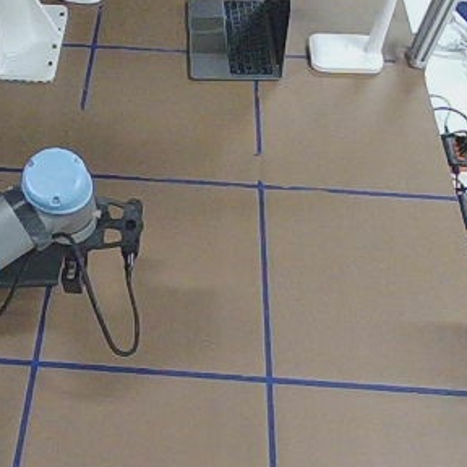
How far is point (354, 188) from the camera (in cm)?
123.1
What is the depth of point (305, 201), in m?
1.220
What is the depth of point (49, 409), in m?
0.980
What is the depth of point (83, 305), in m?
1.081
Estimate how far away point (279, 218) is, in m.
1.193
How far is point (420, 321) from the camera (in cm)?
106.6
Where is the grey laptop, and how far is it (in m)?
(229, 36), 1.493 m
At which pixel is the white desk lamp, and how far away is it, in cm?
(364, 52), 144.2 cm
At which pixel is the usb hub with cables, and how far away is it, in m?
(458, 143), 1.387 m
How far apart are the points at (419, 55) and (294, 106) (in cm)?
33.6
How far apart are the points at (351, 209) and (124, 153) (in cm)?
48.3
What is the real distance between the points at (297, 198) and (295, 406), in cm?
42.1
